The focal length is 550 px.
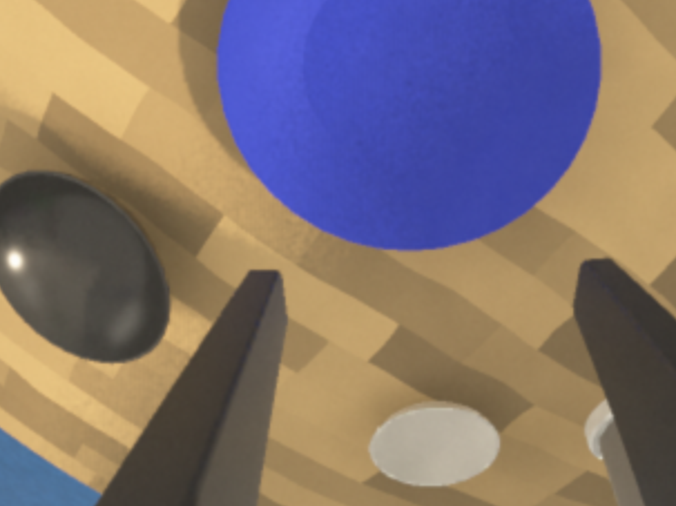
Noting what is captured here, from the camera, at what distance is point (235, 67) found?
32.1 centimetres

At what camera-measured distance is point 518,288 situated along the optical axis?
40.3 centimetres

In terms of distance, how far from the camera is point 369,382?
18.32 inches

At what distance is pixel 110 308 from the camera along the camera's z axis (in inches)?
17.61

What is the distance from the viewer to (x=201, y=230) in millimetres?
407

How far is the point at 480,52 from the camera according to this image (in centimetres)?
31.4

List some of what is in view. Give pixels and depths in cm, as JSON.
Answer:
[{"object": "bowl", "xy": [76, 266], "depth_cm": 43.8}, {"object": "plate", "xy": [409, 63], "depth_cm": 32.3}]

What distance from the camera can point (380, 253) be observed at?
39.9 centimetres
